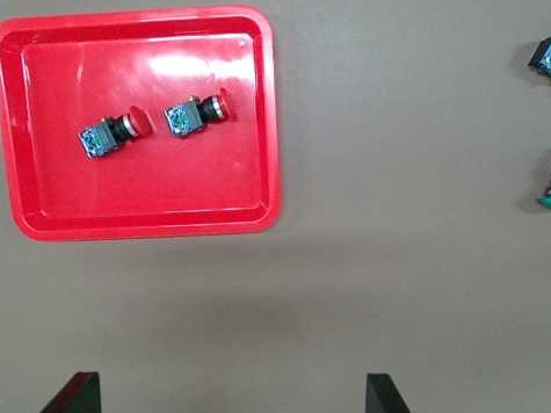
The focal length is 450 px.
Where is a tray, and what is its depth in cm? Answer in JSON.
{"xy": [72, 71], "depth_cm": 55.1}
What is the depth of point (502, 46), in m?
0.540
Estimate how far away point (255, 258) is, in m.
0.593
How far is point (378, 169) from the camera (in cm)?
57.0
